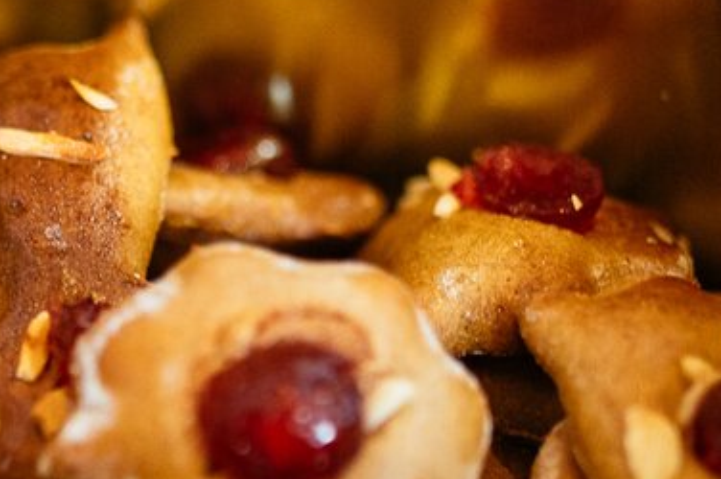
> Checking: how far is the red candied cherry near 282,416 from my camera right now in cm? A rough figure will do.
33
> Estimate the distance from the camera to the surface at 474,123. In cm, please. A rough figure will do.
39
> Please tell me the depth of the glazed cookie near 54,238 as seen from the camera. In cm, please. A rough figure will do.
36
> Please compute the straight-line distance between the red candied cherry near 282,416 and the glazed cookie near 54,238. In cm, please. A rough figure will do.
4
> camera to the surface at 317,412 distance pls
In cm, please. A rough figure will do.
33
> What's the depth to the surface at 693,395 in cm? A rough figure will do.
34
